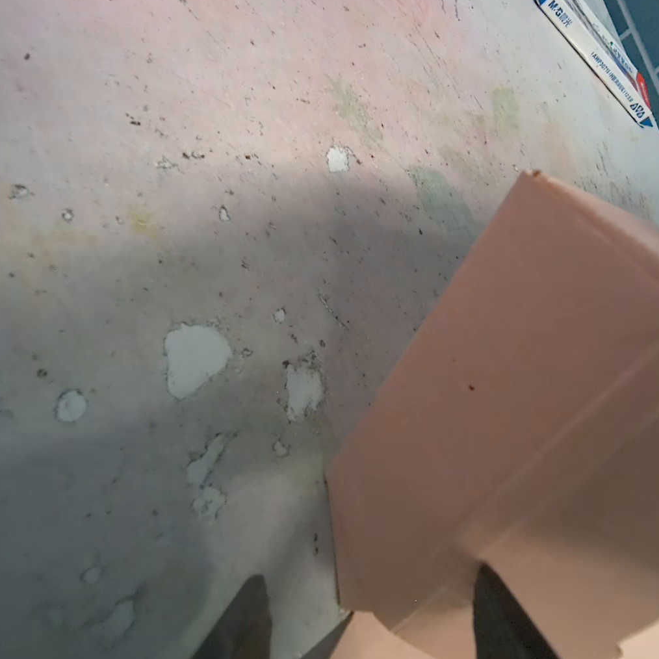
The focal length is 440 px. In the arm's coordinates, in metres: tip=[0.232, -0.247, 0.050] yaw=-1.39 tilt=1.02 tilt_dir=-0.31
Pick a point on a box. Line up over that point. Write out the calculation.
Box: pixel (587, 439)
Spot straight below the gripper: (276, 578)
Gap right in the picture ≈ 0.011 m
Gap up in the picture ≈ 0.024 m
Picture right, in the arm's axes = (cos(yaw), sin(yaw)) = (cos(-1.39), sin(-1.39)) = (0.180, -0.984)
Picture up, in the arm's axes = (-sin(yaw), cos(yaw)) = (0.984, 0.180)
Move = gap right × picture right + gap up × picture up = 0.011 × (0.180, -0.984) + 0.024 × (0.984, 0.180) = (0.026, -0.007) m
Goal = tip + move = (0.232, -0.247) + (0.026, -0.007) = (0.258, -0.254) m
Distance to move = √(0.026² + (-0.007)²) = 0.027 m
Lined up to begin with (within 0.02 m)? 0.027 ≥ 0.02, so no
